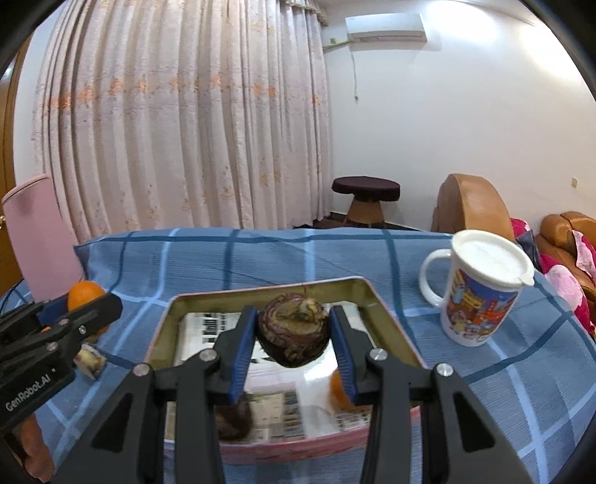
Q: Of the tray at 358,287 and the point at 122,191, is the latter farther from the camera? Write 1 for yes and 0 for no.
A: 1
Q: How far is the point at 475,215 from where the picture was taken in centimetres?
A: About 79.8 cm.
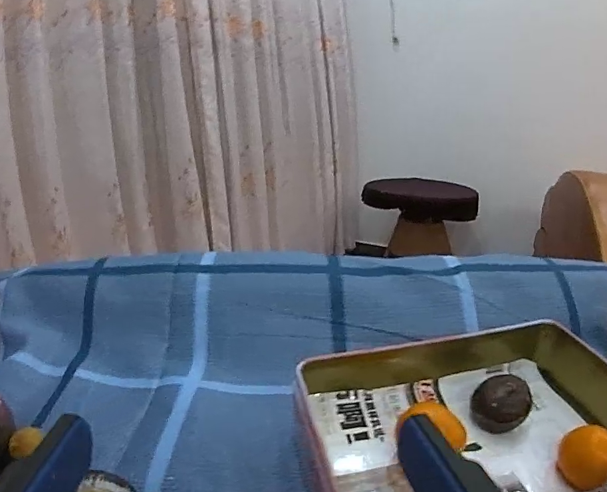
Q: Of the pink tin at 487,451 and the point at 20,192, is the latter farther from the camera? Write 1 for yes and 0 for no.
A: 1
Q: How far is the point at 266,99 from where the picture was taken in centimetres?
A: About 180.2 cm.
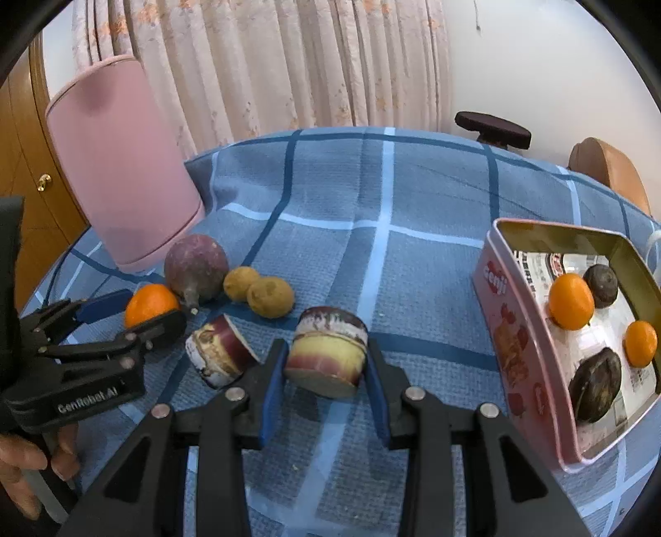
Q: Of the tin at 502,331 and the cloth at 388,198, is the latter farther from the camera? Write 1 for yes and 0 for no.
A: 1
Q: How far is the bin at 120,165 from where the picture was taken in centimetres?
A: About 16.0 cm.
